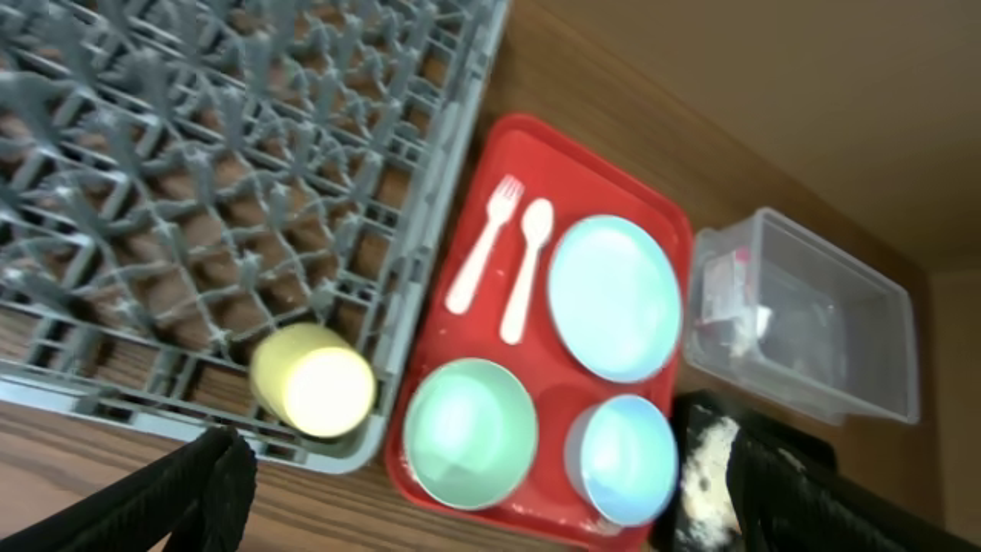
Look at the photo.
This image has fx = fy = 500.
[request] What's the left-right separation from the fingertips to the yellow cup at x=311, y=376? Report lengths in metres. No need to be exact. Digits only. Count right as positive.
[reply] -0.11
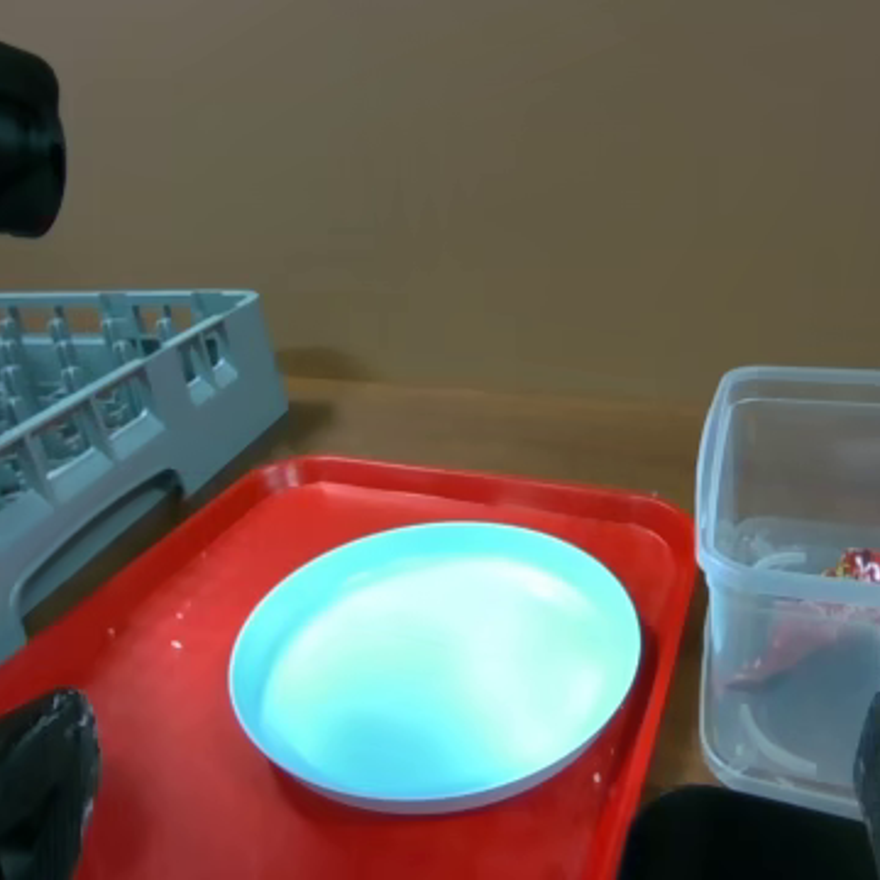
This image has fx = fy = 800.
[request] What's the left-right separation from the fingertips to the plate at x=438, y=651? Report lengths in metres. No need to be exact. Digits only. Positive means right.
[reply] -0.02
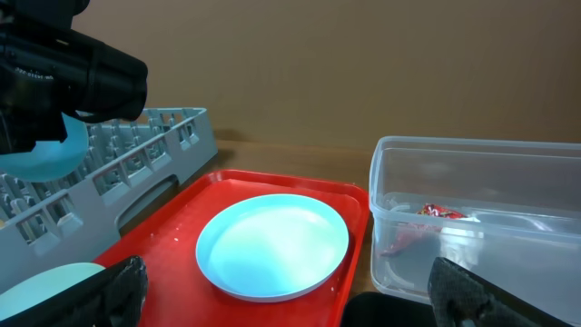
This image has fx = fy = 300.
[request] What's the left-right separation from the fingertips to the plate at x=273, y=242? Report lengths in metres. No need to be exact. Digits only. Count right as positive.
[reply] -0.02
